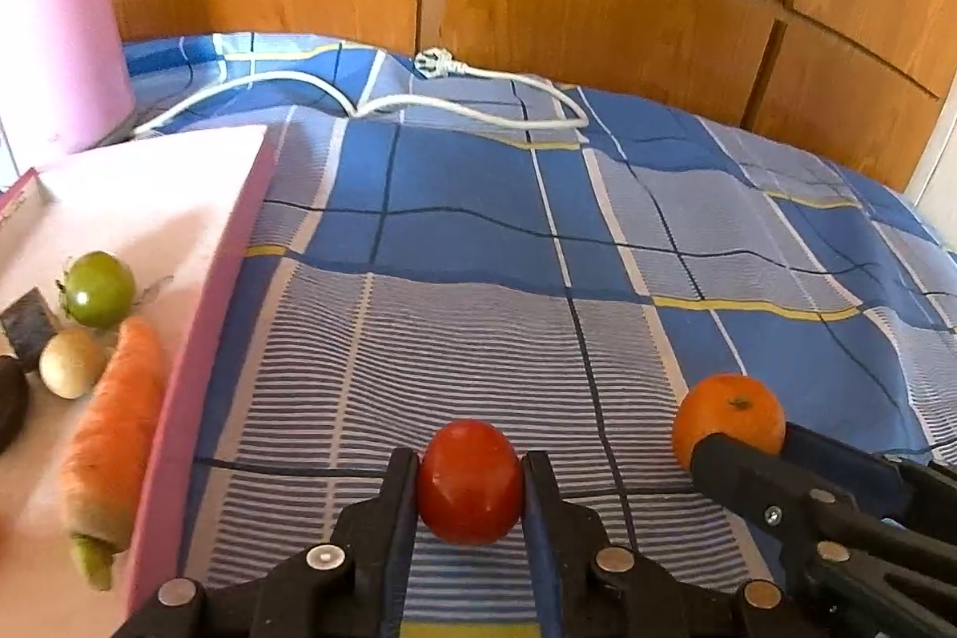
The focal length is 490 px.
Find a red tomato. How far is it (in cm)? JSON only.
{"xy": [469, 478], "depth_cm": 10.8}
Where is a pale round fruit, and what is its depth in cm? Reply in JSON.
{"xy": [71, 363], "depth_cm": 13.8}
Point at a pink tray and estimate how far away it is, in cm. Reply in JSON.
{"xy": [195, 354], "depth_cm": 14.5}
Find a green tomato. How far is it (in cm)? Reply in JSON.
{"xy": [99, 290], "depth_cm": 15.9}
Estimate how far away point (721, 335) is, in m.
0.221
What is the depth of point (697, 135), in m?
0.404
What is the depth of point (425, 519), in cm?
11.2
